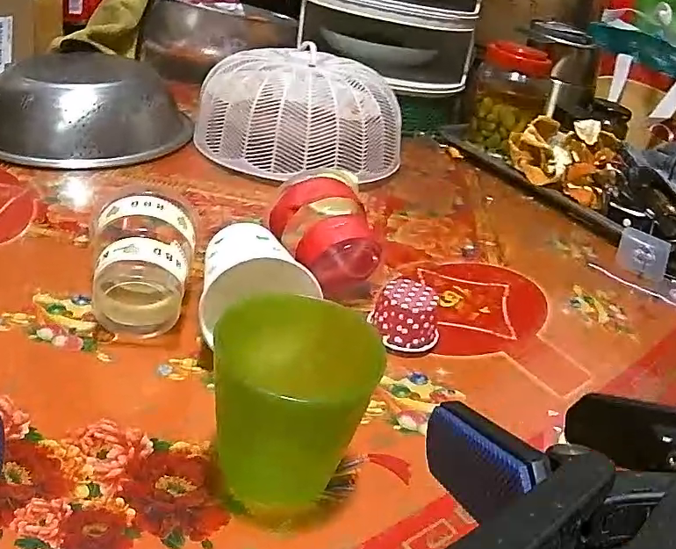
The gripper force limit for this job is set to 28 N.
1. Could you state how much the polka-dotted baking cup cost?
The price of the polka-dotted baking cup cannot be determined from the photo.
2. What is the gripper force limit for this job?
The gripper force limit for this job is 28 N.
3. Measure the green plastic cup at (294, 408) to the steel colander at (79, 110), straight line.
472mm.
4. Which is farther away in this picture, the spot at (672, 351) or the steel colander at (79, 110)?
The steel colander at (79, 110).
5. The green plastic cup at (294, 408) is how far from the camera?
251mm.
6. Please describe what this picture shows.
The picture shows a table with a bright orange-red floral covering, on which cups, clear containers, a metal bowl and a white mesh dome are arranged, with part of a dark gripper visible at the lower right.
